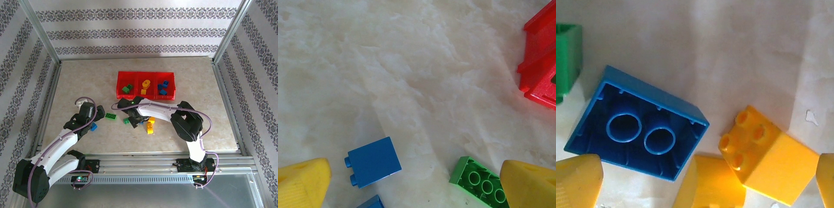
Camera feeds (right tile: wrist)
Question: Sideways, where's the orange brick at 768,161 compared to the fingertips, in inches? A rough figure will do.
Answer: Right 1 inch.

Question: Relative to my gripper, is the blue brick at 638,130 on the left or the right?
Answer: Left.

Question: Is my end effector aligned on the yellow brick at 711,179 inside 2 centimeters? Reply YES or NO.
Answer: NO.

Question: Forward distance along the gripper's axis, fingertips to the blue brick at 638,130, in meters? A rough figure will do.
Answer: 0.01 meters.

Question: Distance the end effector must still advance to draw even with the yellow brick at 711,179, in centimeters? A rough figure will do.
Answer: 2 centimeters.

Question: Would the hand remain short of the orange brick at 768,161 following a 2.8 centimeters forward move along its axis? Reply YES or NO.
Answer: NO.

